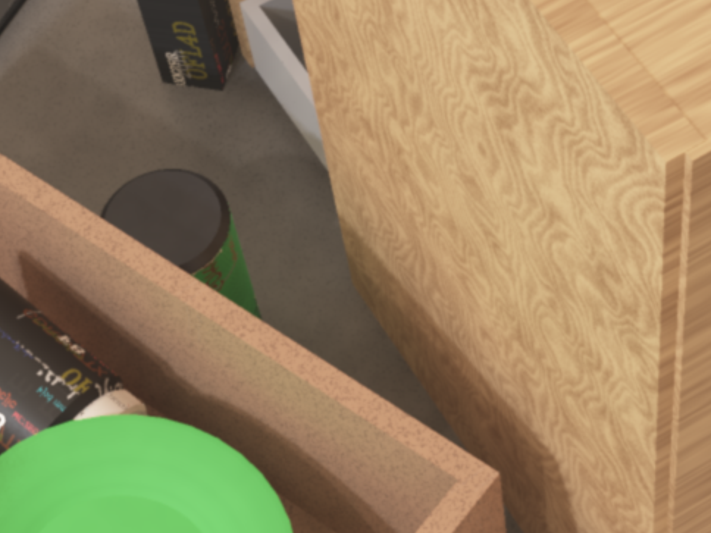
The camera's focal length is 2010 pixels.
The camera sees the spot at pixel (310, 530) at a depth of 102 cm.
The depth of the spot at pixel (563, 176) is 66 cm.
For the spot at pixel (372, 243) versus the spot at pixel (105, 78), closer to the camera is the spot at pixel (372, 243).
